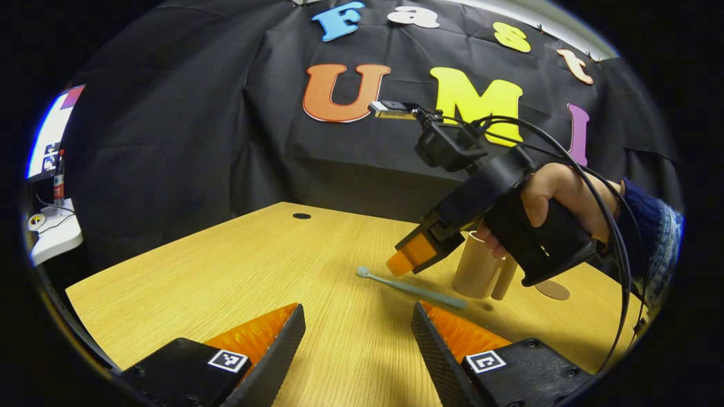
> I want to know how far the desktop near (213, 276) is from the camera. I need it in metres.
0.225 m
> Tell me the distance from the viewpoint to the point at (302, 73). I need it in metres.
0.669 m
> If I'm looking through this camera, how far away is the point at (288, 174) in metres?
0.702 m
